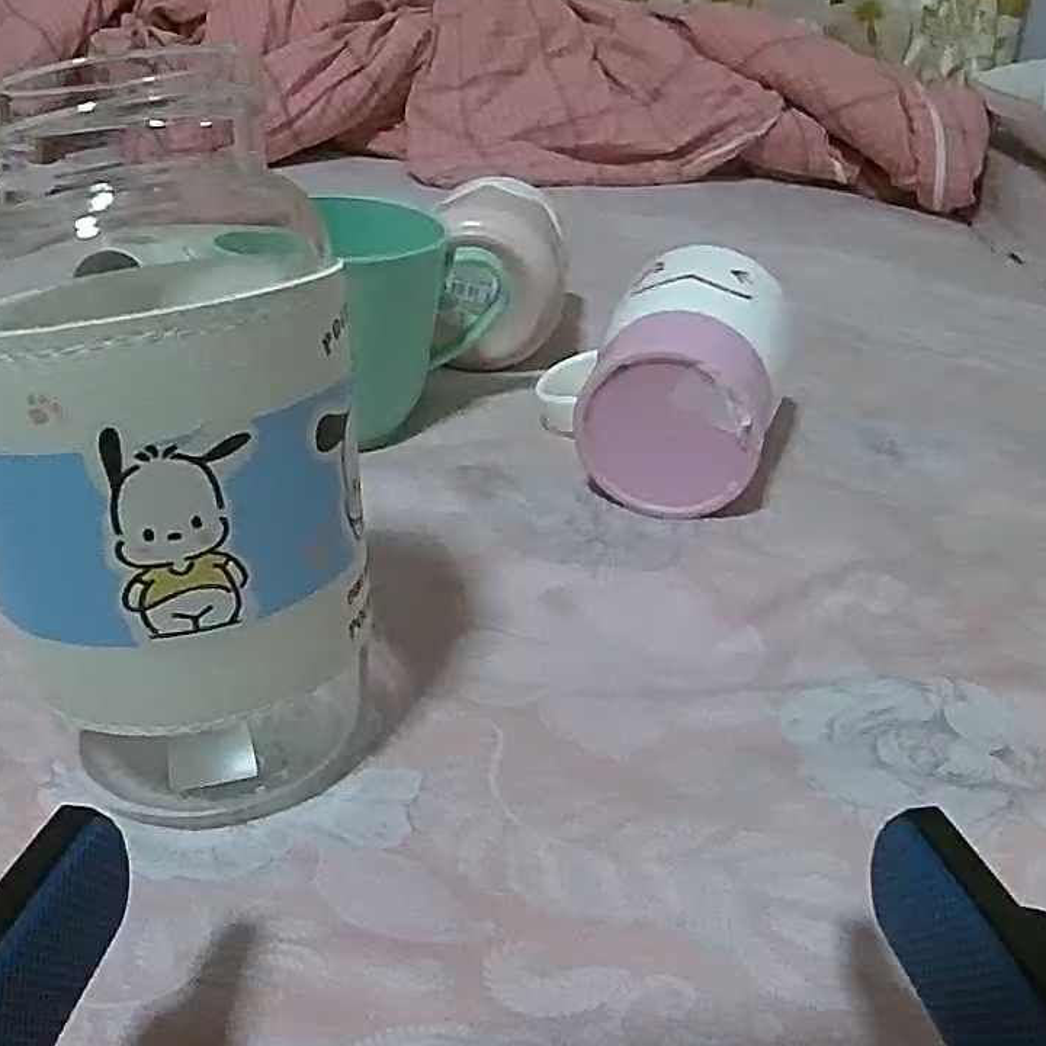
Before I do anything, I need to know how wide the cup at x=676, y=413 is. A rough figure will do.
6 cm
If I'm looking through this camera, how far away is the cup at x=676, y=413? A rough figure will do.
28 cm
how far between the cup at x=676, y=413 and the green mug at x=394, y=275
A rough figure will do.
11 cm
